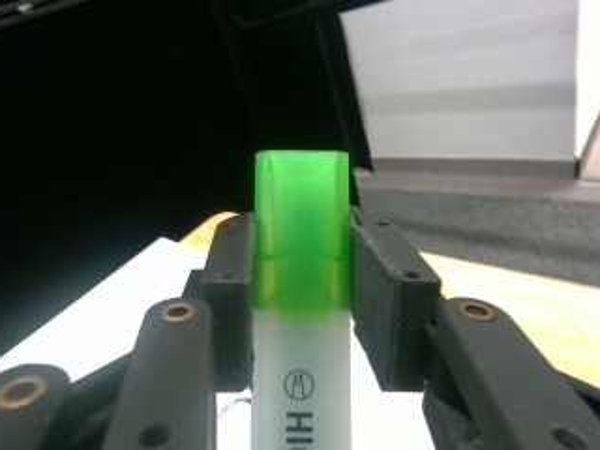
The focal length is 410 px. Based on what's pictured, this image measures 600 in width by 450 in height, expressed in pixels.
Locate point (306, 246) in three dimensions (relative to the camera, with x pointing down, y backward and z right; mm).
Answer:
(5, -96, 1)

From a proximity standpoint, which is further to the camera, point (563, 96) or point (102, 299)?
point (563, 96)

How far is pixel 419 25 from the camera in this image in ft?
4.712

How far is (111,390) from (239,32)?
1278 millimetres

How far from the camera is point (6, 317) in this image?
76.5 centimetres

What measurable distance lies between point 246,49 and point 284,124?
27.5cm

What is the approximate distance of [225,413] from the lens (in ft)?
0.899

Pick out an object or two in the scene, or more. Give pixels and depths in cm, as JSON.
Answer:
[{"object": "pen", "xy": [300, 282], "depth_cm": 9.4}]

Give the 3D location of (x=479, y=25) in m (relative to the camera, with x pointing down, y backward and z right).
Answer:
(-0.635, -1.339, 0.565)

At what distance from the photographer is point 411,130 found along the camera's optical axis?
1.689m

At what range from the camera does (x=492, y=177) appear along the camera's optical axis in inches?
63.14

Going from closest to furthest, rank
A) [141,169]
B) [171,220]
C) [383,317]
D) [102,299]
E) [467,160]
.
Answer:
1. [383,317]
2. [102,299]
3. [141,169]
4. [171,220]
5. [467,160]

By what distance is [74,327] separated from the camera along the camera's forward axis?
1.332 ft

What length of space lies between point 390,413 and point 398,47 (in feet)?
4.971

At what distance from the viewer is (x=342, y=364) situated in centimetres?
9.2

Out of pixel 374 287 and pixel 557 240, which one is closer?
pixel 374 287

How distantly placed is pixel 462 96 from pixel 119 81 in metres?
1.159

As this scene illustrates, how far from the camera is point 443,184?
1.657m
